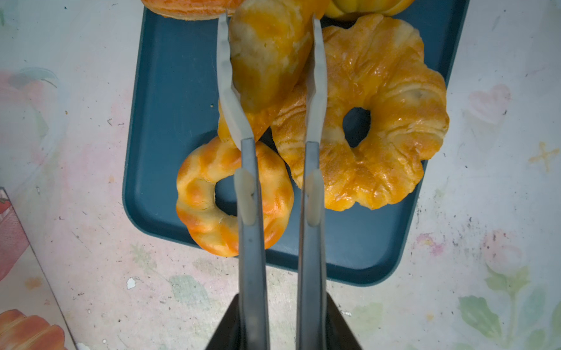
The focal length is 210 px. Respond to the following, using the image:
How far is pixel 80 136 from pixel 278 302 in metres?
0.261

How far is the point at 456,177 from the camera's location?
0.202 metres

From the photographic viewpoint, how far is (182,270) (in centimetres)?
22.4

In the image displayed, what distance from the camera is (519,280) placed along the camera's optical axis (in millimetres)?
204

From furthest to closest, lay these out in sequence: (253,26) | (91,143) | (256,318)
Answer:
(91,143) → (253,26) → (256,318)

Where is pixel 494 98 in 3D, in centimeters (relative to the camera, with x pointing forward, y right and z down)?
(19.6, 19.3, -6.5)

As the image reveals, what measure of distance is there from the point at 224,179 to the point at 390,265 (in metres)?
0.175

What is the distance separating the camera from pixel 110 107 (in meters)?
0.218

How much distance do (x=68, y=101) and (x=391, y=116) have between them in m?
0.308

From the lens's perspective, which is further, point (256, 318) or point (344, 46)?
point (344, 46)

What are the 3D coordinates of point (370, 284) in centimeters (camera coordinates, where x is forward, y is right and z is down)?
(19.8, 8.3, 9.6)

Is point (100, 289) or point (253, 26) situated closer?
point (253, 26)

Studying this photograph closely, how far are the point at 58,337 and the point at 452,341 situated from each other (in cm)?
41.2

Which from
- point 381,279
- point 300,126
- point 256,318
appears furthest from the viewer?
point 381,279

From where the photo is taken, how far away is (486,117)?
19.8 centimetres

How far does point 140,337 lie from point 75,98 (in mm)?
247

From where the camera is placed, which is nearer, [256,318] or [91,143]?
[256,318]

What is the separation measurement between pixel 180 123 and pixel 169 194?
67mm

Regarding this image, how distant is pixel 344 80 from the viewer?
0.532ft

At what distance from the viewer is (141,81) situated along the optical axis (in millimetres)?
205

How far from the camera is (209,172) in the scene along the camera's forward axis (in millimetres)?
183

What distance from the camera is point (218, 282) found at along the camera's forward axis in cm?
22.2

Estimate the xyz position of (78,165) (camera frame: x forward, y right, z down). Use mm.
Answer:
(224, -211, -9)
